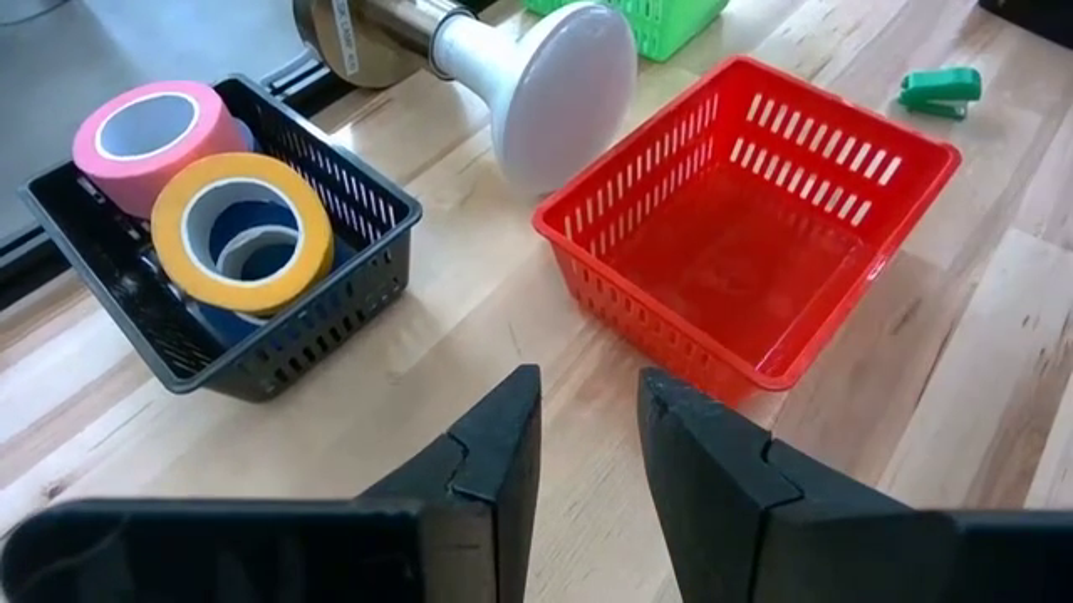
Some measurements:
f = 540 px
Without touching the camera, which way should the black basket @ <347, 176> be moved sideways so that it's centred horizontally in the frame?
=> right
Would you say the red basket @ <735, 220> is wider than 6.9 centimetres?
=> yes
Taking the red basket @ <735, 220> as the fixed target, in which direction, right or left, must the black basket @ <347, 176> travel within the frame?
=> right
